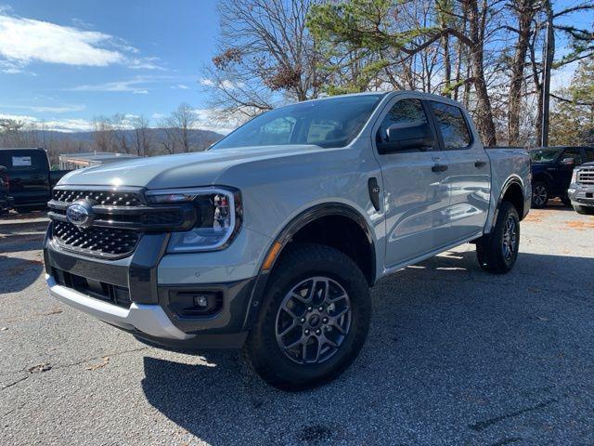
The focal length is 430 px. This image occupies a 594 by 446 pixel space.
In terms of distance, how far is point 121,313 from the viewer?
2.30m

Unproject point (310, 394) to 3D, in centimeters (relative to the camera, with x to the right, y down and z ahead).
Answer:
(8, 106, 268)

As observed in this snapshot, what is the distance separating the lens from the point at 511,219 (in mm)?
5406

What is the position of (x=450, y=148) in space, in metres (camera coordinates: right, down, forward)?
(1.49, -0.72, 4.19)

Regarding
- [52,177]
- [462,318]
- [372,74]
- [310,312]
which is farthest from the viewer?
[372,74]

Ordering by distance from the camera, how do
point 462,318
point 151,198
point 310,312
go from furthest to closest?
1. point 462,318
2. point 310,312
3. point 151,198

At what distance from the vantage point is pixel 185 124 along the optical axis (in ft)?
177

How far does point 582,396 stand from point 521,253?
14.7 feet

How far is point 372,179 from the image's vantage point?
10.0ft

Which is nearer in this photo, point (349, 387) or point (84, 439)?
point (84, 439)

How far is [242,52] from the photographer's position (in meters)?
24.2

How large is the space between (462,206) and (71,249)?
135 inches

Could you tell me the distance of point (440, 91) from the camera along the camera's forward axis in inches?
707

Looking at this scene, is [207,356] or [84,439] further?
[207,356]

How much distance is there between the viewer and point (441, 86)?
803 inches

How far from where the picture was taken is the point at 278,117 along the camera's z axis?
4016 mm

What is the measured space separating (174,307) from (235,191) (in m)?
0.66

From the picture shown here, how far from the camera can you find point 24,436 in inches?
91.9

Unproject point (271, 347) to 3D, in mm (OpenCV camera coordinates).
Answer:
(-144, 703, 2439)

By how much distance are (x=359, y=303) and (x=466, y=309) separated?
1.74m

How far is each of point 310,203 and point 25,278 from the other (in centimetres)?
516

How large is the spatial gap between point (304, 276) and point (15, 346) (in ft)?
8.64

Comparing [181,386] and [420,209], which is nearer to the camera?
[181,386]
